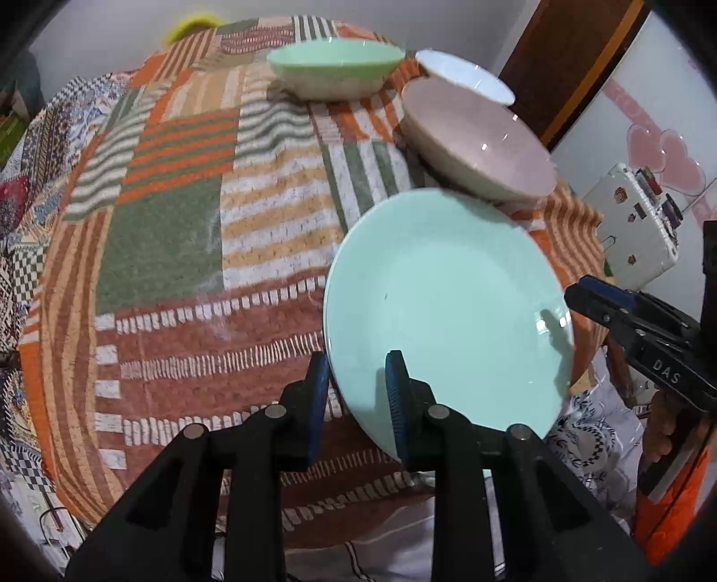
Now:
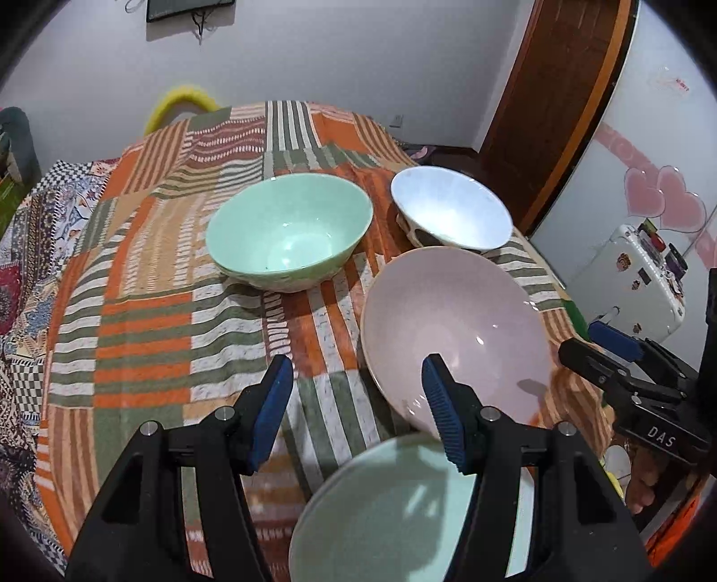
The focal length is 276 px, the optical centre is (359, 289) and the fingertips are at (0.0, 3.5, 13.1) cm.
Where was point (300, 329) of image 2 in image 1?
[345, 120]
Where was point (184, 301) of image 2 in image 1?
[230, 115]
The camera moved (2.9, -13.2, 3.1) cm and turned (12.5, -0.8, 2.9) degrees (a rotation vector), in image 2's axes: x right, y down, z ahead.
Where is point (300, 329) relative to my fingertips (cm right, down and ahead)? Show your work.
Match in image 1: (345, 120)
Lens distortion: too large to triangulate
Depth by eye: about 20.8 cm
Right of the camera = (x - centre x) * depth / focal length = (300 - 359) * 20.8 / 276 = -4.4 cm
Down from the camera = (y - centre y) * depth / focal length = (329 - 289) * 20.8 / 276 = 3.0 cm
Offset = (right, down, depth) - fingertips = (-4.4, 3.0, 20.8) - (0.0, 3.5, 13.1) = (-4.4, -0.5, 7.7) cm
Between the fingers? no
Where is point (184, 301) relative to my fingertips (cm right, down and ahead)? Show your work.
Match in image 1: (230, 115)
Lens distortion: too large to triangulate
Depth by eye: about 22.3 cm
Right of the camera: about -16.6 cm
Down from the camera: about 1.1 cm
Offset = (right, down, depth) - fingertips = (-16.6, 1.1, 22.3) - (0.0, 3.5, 13.1) = (-16.6, -2.4, 9.2) cm
Between the fingers? no
